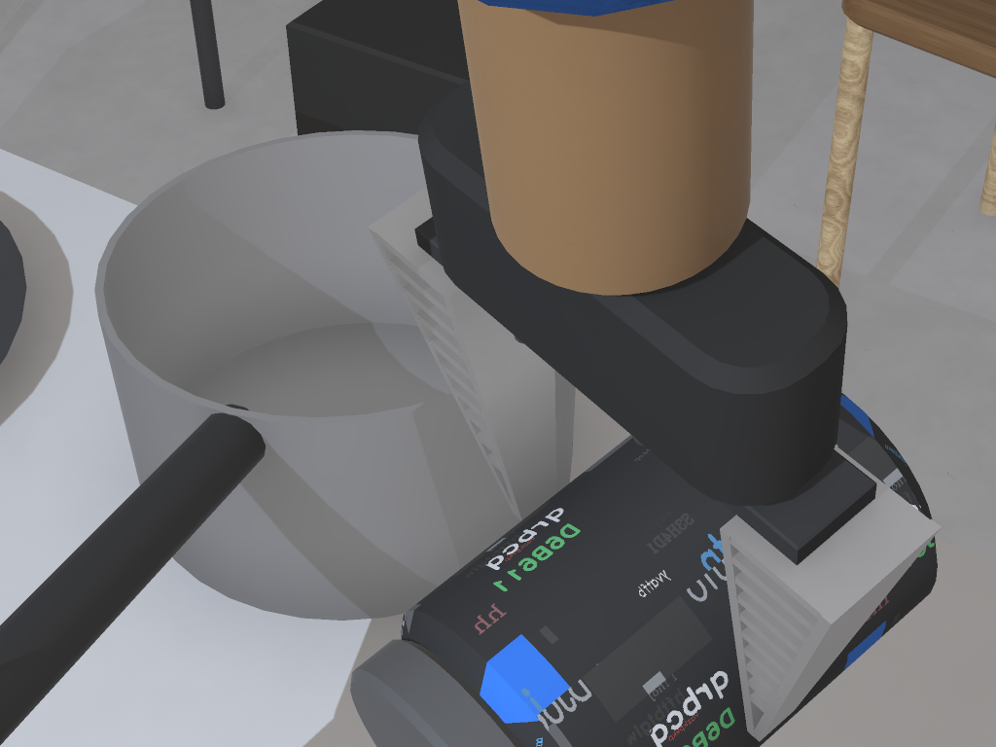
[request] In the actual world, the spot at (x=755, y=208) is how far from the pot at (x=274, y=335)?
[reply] about 1.574 m
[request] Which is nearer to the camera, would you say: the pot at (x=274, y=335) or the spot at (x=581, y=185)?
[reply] the spot at (x=581, y=185)
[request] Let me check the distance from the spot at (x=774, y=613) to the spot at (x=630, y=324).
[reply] about 0.068 m
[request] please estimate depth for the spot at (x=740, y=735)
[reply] about 0.399 m
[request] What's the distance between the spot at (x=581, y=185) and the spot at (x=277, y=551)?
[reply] about 0.350 m
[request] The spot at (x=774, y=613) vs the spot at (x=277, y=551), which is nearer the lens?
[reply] the spot at (x=774, y=613)
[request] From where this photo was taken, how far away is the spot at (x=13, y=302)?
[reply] about 0.734 m
